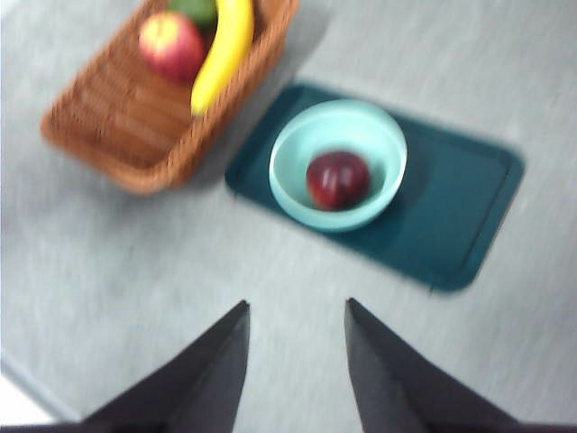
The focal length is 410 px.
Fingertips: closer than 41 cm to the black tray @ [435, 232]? yes
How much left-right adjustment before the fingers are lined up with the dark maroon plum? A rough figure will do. Probably 4 cm right.
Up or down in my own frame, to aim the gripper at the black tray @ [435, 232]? In the end effector's frame, pointing straight at the black tray @ [435, 232] requires the gripper to move down.
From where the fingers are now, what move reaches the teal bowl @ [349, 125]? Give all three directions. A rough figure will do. To get to the teal bowl: 5 cm right, 1 cm up and 29 cm forward.
